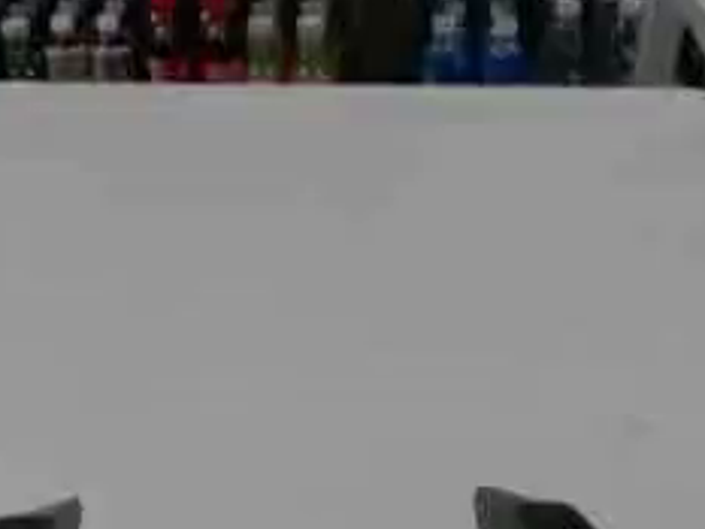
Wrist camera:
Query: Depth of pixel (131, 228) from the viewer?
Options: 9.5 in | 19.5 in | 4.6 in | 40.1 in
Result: 19.5 in
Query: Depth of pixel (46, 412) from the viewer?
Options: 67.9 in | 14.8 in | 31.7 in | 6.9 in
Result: 14.8 in
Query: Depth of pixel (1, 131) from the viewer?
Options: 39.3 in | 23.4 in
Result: 23.4 in
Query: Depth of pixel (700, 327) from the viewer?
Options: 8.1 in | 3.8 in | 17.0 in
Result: 17.0 in
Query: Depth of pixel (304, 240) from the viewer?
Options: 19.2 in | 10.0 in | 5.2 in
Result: 19.2 in
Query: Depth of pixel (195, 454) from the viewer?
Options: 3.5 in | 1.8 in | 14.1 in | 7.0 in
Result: 14.1 in
